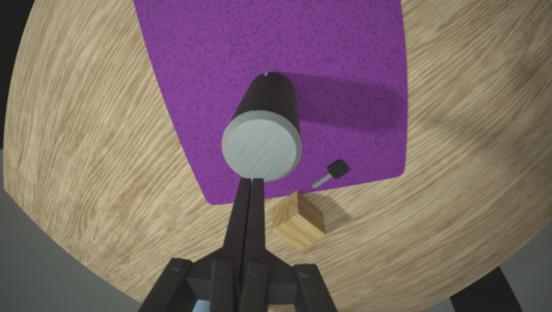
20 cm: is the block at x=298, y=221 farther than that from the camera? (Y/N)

Y

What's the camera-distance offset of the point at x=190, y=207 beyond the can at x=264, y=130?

Something like 22.1 cm.

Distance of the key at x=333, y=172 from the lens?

31.8 cm.

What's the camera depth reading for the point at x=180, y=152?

The depth is 31.8 cm.

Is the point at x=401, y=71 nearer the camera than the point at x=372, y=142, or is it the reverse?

It's the point at x=401, y=71.

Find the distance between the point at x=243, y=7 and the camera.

That's 22.4 cm.

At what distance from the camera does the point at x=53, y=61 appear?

Depth: 24.6 cm.

